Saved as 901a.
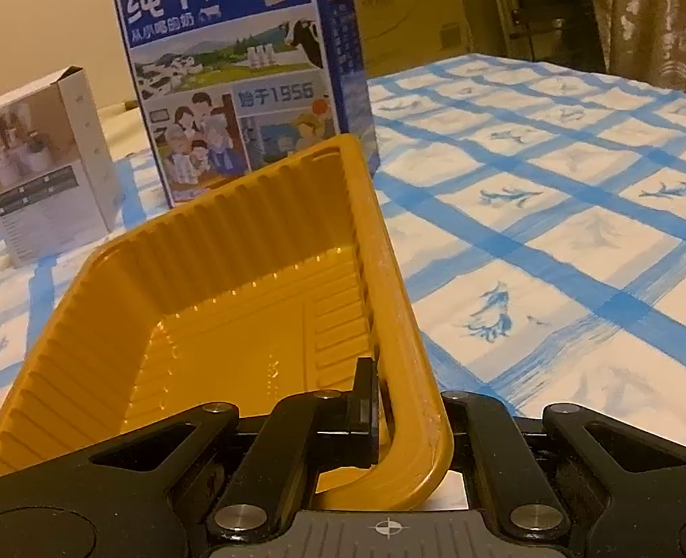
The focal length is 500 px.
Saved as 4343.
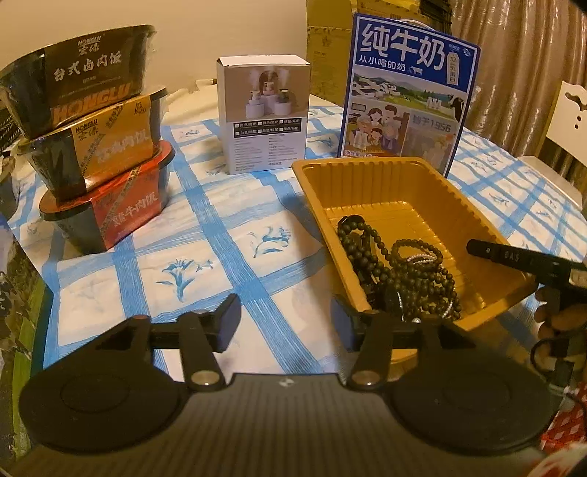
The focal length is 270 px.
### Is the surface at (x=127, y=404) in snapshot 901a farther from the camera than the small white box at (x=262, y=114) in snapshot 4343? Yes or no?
no

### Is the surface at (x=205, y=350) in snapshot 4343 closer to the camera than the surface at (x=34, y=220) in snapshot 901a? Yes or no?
yes

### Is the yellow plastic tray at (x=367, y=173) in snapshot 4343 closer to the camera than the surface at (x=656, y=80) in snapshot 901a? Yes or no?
yes

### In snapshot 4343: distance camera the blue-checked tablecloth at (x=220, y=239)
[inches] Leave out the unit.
12.7

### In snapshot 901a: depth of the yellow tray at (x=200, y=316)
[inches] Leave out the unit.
12.5

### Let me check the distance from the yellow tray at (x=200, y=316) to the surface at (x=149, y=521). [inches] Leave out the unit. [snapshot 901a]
10.7

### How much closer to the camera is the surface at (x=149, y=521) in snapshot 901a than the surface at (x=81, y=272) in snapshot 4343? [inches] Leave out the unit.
8.2

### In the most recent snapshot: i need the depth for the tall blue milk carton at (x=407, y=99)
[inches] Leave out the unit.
15.5

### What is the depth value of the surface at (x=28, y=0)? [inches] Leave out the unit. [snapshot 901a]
36.9

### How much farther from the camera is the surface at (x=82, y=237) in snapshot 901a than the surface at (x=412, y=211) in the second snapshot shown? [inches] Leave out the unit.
5.1

